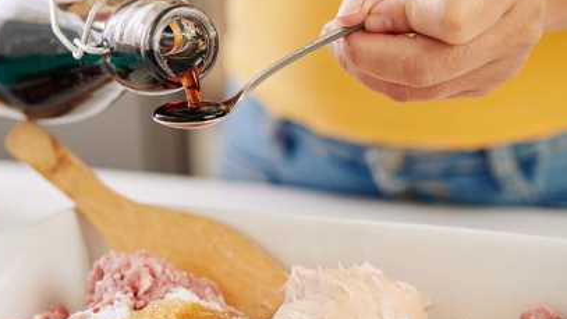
the metal spoon seen at (229, 105) distance from lens - 76.2 centimeters
